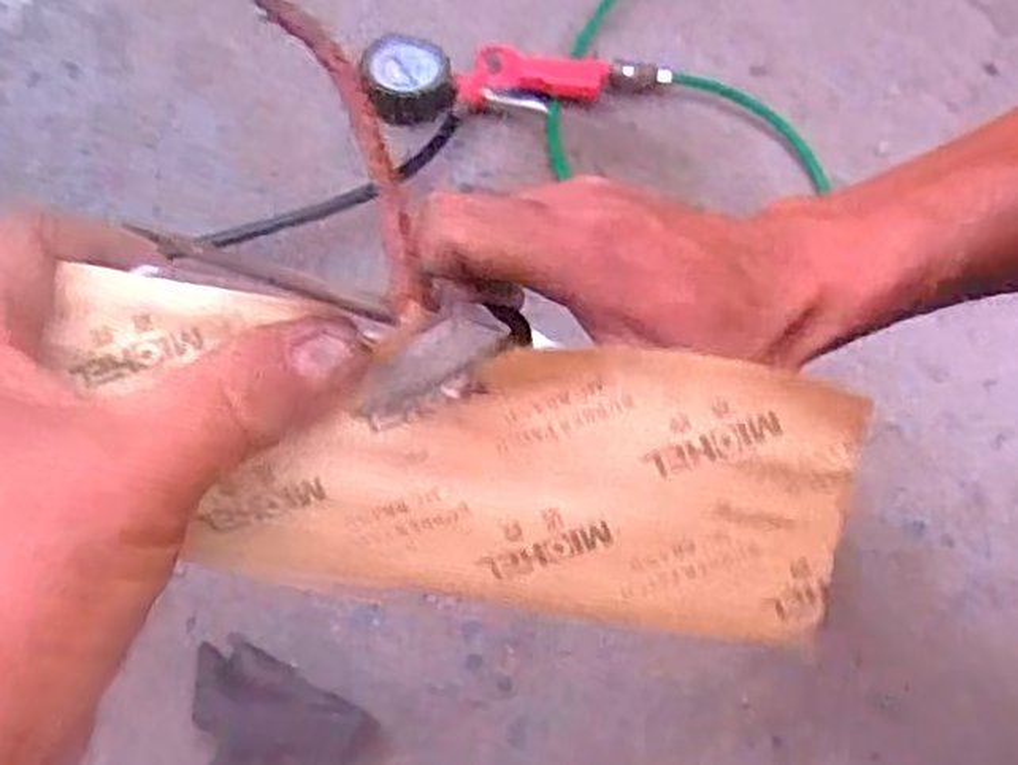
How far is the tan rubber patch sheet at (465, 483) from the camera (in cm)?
23.1
